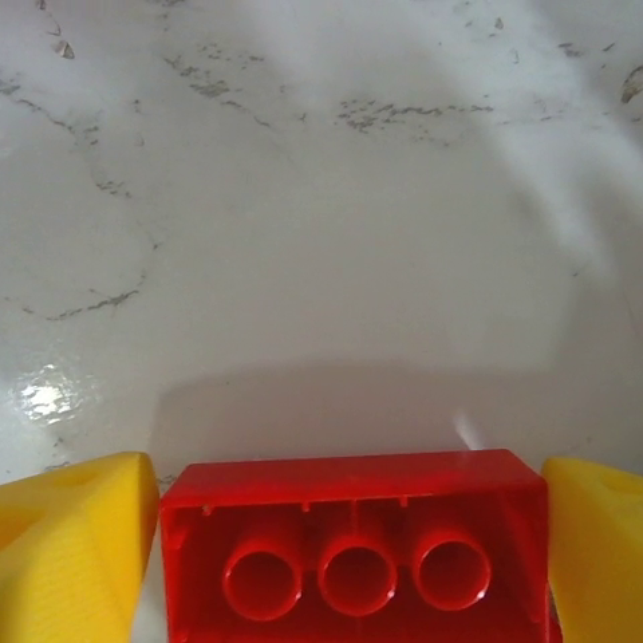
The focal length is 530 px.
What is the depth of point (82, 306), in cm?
10.5
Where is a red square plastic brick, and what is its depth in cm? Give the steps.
Position in the image: (415, 548)
Edge pixels: (162, 546), (545, 546)
Span in pixels = 545 - 162 = 383 px
True span ≈ 6.4 cm
Depth = focal length × true span / span in pixels = 530 × 6.4 / 383 = 8.9 cm
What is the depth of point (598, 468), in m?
0.08
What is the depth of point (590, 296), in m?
0.11
